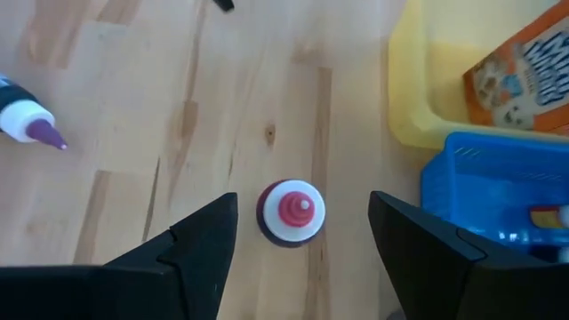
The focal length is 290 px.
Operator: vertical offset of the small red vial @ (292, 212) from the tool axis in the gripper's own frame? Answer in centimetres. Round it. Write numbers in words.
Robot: Down by one centimetre.
